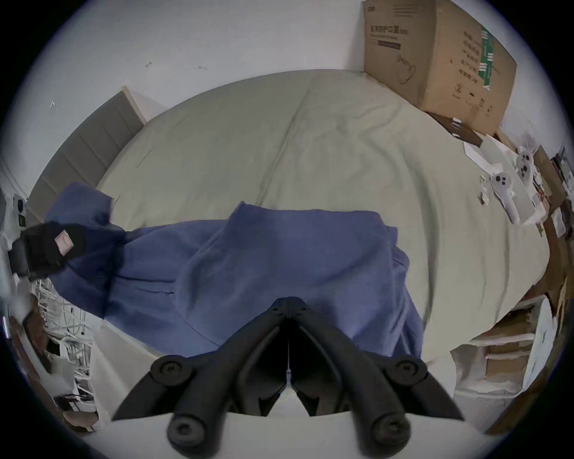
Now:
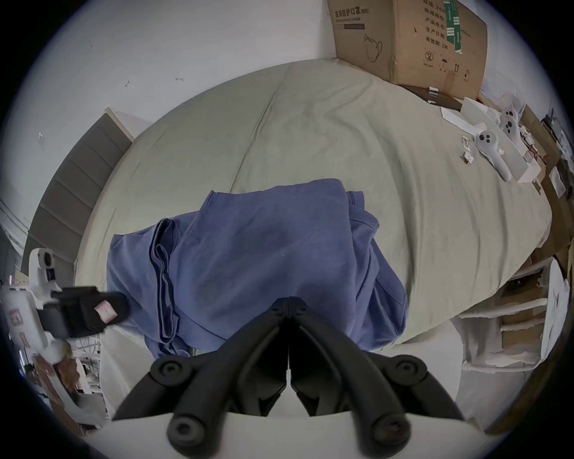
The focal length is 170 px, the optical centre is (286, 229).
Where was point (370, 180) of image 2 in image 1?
[402, 214]
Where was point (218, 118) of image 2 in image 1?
[243, 116]
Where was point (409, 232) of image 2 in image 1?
[431, 270]
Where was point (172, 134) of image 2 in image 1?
[190, 124]
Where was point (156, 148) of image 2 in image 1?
[172, 137]
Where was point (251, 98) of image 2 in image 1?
[279, 101]
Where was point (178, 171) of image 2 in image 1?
[196, 166]
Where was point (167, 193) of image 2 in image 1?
[183, 190]
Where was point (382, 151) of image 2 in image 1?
[413, 184]
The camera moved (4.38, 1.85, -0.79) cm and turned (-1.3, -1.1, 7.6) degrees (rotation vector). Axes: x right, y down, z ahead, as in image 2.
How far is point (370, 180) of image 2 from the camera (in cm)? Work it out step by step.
Match in image 1: (402, 214)
Lens distortion: too large to triangulate
Estimated depth ≈ 19.4 cm
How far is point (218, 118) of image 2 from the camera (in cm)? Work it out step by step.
Match in image 1: (243, 116)
Lens distortion: too large to triangulate
Estimated depth ≈ 38.8 cm
